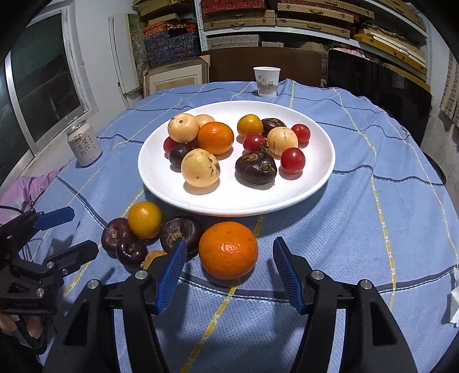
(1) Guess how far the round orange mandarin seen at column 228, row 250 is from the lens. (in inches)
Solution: 4.5 in
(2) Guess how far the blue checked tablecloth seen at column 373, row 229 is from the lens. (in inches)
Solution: 5.6 in
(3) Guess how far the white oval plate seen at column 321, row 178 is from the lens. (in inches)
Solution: 6.2 in
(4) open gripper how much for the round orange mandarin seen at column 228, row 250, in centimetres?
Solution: 4.4 cm
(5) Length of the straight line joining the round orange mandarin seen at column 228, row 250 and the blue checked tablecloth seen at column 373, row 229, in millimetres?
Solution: 158 mm
